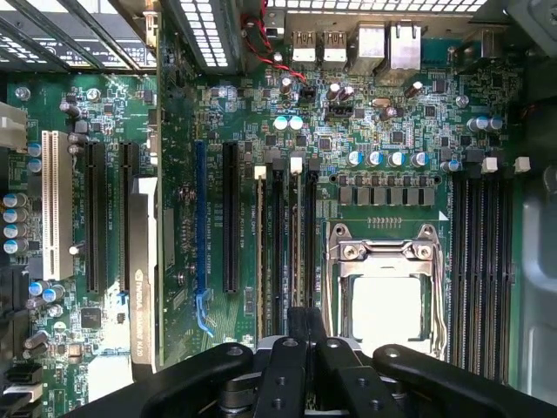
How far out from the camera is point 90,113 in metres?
0.207

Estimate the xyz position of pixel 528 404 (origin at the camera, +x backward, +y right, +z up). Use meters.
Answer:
(-0.076, 0.056, -0.043)

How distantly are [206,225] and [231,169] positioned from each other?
1.48 inches

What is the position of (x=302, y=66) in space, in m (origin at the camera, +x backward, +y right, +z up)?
(-0.203, 0.015, 0.087)

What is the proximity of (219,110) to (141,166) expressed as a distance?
0.059 meters

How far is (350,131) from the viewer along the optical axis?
212 mm

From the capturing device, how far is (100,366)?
20.4 cm

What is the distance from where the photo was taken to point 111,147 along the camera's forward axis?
20.8cm

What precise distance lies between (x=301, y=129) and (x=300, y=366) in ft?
0.494

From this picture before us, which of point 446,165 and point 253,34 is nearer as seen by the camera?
point 253,34

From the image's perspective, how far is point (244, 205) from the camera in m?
0.211

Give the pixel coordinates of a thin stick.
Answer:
(299,247)

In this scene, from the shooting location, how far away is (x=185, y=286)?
0.577ft

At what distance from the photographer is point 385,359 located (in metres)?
0.099

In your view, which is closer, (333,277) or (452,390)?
(452,390)

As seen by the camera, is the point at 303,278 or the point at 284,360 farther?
the point at 303,278

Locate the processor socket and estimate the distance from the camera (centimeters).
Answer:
[388, 283], 21.0 centimeters

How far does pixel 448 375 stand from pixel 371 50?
162mm

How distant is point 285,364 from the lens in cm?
9.4
